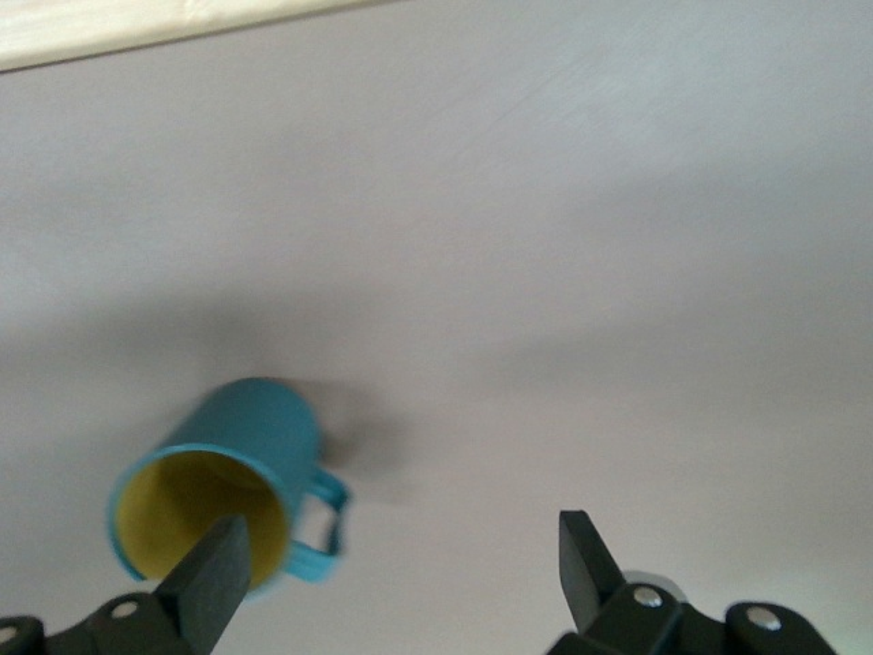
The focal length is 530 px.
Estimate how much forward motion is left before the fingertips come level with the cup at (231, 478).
The cup at (231, 478) is 0.131 metres ahead.
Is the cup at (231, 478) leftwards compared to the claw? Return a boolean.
True
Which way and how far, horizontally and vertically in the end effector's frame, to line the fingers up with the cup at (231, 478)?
You'd move 0.106 metres to the left and 0.040 metres down.
